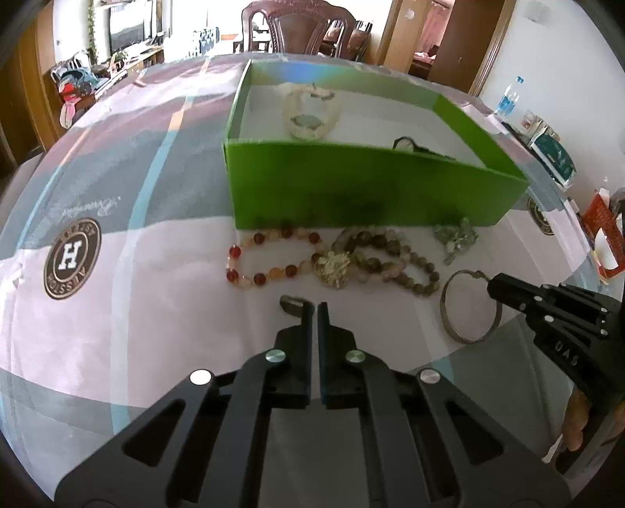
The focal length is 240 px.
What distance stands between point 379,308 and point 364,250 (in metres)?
0.045

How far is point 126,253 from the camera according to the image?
0.457ft

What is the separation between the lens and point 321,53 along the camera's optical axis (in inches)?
80.15

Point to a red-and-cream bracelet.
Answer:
[270, 258]

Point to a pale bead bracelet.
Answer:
(310, 114)

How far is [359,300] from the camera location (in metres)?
0.151

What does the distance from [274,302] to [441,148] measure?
0.314 meters

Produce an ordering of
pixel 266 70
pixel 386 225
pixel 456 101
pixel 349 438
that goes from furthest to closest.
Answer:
1. pixel 456 101
2. pixel 266 70
3. pixel 386 225
4. pixel 349 438

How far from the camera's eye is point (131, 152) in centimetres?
20.2

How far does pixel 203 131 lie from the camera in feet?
0.763

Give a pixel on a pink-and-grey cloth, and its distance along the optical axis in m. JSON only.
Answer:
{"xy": [117, 312], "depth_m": 0.116}

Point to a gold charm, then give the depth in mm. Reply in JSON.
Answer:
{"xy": [334, 270], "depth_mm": 148}

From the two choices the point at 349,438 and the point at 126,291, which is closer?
the point at 349,438

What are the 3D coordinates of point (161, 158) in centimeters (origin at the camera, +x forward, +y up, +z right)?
(20.0, 9.2, -15.7)

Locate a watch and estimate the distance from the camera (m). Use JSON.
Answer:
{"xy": [405, 144], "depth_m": 0.229}

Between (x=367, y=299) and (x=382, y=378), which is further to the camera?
(x=367, y=299)

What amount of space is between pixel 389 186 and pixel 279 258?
0.287 feet

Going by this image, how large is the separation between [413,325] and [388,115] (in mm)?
289

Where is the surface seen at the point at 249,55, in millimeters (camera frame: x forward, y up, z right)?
(475, 515, -169)

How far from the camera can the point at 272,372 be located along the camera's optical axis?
0.072 m

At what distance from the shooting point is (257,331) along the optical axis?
13.0 centimetres

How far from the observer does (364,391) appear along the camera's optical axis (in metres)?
0.064
